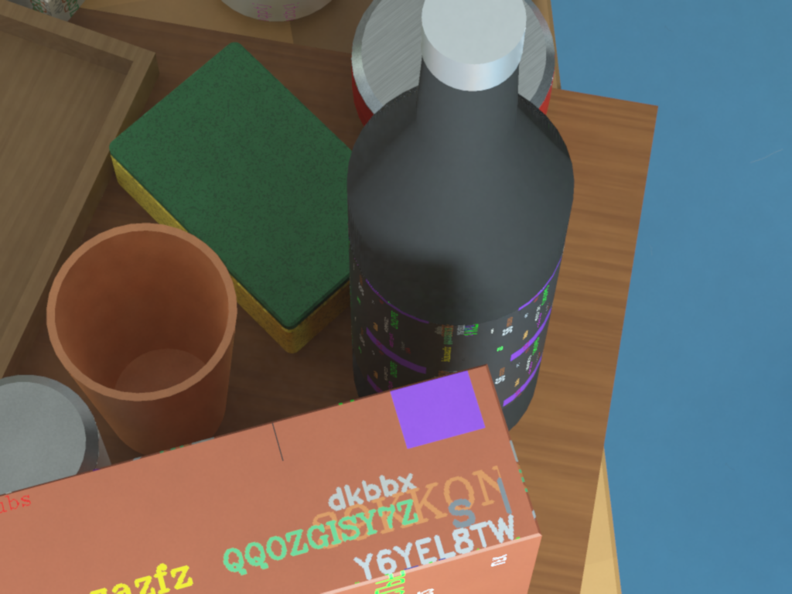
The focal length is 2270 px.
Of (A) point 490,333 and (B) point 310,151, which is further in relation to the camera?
(B) point 310,151

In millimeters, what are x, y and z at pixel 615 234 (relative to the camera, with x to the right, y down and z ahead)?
(92, -26, 953)

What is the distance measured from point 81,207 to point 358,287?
6.96 inches

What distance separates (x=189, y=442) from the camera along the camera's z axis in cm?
89.9

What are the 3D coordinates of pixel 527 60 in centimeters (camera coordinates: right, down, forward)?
(5.4, -9.8, 94.3)

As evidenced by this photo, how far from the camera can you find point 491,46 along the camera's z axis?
2.125 ft

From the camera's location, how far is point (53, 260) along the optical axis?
0.926 meters

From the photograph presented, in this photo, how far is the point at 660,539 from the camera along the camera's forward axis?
5.624 ft

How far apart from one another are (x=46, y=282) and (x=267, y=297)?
0.304 ft

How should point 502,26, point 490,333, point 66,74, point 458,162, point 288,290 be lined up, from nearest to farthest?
point 502,26, point 458,162, point 490,333, point 288,290, point 66,74

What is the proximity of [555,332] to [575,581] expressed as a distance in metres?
0.105

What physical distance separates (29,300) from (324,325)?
0.395ft

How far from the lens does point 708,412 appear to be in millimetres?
1751

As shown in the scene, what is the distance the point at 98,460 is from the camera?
784mm

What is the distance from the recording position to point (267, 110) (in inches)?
36.79

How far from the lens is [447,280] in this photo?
743 millimetres

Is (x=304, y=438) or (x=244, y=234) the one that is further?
(x=244, y=234)
